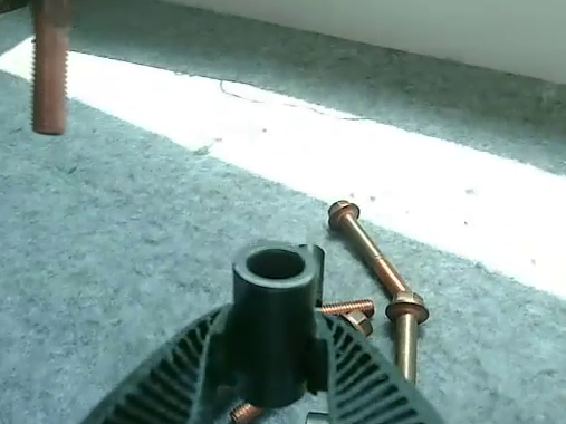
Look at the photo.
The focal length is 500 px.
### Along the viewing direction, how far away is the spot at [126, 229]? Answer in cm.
roughly 31.7 cm

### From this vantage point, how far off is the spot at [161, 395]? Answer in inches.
roughly 3.6 in

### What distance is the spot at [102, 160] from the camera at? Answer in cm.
roughly 37.7 cm

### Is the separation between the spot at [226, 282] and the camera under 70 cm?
yes

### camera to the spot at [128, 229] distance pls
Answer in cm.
roughly 31.7 cm

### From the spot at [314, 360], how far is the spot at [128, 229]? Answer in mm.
roughly 228 mm

